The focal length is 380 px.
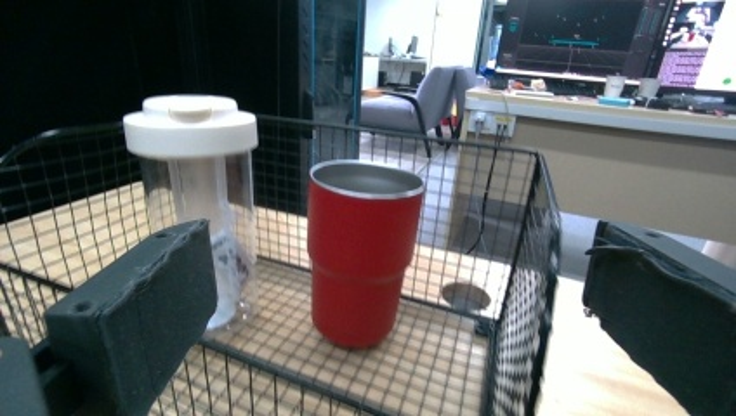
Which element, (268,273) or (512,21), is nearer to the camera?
(268,273)

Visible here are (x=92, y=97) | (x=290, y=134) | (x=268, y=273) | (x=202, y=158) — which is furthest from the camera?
(x=290, y=134)

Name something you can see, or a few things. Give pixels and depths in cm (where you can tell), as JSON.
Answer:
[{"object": "bottle", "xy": [195, 189], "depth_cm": 24.4}, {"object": "tumbler", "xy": [365, 252], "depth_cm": 25.3}, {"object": "mesh", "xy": [521, 286]}]

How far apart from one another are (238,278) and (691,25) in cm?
192.3

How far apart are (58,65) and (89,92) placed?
104 mm

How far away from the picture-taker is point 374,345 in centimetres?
31.1

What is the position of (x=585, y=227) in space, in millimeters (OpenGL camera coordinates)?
(1191, -111, -2046)

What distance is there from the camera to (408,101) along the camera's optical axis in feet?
10.410

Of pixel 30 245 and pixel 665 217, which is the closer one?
pixel 30 245

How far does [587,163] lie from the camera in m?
1.362

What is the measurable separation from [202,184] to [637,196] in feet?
5.057

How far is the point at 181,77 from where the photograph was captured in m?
1.380

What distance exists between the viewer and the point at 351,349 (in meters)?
0.306

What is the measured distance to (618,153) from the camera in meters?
1.317

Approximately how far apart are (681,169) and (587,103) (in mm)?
376

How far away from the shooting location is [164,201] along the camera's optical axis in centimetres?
24.7

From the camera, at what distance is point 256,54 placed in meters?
1.334

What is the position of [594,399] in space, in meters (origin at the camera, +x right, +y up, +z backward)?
(0.168, -0.142, -0.277)
